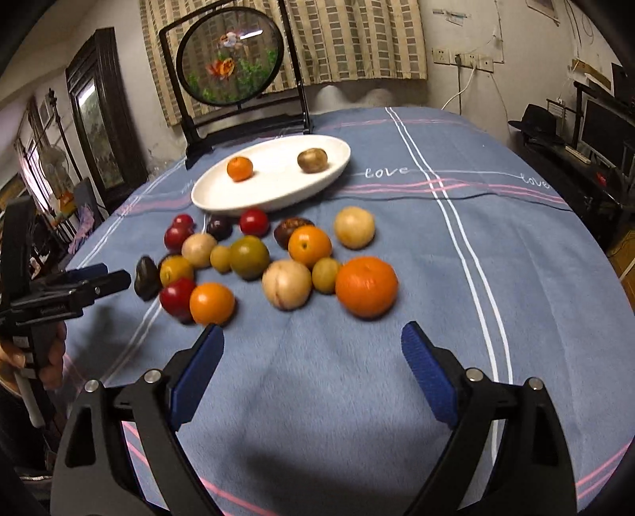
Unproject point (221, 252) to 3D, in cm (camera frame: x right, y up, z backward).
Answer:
(-9.3, 0.7, -23.3)

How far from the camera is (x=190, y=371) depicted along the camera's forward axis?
2.83 inches

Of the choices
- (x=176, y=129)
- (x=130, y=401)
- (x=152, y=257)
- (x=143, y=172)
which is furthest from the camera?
(x=143, y=172)

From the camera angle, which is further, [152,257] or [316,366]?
[152,257]

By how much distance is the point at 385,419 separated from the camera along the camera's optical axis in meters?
0.114

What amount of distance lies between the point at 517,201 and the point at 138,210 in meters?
0.667

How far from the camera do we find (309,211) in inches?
11.23

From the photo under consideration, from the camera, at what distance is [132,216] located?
0.414 meters

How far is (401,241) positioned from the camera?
0.725 ft

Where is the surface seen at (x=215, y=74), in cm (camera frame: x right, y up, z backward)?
(-25.8, 48.4, -46.5)

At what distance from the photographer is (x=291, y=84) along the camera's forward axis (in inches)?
35.19

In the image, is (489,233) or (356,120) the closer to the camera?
(489,233)

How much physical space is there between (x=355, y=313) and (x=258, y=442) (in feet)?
0.356

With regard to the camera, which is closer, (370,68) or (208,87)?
(208,87)

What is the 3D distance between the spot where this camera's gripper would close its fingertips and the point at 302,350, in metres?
0.042

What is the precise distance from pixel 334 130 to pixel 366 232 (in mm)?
413

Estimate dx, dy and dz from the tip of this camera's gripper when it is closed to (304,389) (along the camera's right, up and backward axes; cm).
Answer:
(-0.7, -4.5, -0.9)

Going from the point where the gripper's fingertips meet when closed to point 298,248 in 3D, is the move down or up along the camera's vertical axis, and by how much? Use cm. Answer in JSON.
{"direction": "up", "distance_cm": 4.6}

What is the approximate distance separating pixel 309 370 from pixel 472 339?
4.50 inches

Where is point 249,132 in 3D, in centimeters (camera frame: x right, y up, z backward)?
(-17.6, 34.3, -58.0)

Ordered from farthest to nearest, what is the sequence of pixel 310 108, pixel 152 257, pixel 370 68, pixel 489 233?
pixel 310 108
pixel 370 68
pixel 152 257
pixel 489 233

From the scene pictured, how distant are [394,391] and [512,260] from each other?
165 mm

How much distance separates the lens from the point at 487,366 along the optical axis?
11.9cm

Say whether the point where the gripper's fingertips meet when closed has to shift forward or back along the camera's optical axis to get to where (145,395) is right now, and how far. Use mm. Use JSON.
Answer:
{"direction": "back", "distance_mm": 75}

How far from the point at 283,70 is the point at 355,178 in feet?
2.954

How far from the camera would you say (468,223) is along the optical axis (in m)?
0.219

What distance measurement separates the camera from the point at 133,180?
128.0cm
